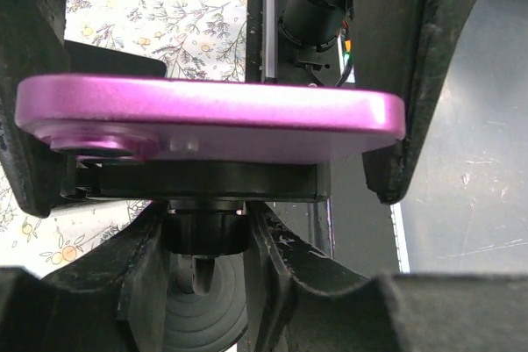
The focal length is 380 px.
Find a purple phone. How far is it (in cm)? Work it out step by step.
Position in the image: (105, 118)
Opposite edges: (16, 114), (404, 135)
Apparent span = sqrt((404 - 16)^2 + (135 - 114)^2) = 389 px
Real span: about 6.5 cm
Distance from the camera = focal length * real span / apparent span = 380 * 6.5 / 389 = 6.3 cm
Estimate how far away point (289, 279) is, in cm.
6.9
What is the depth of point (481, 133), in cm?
40.0
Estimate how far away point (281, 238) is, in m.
0.10
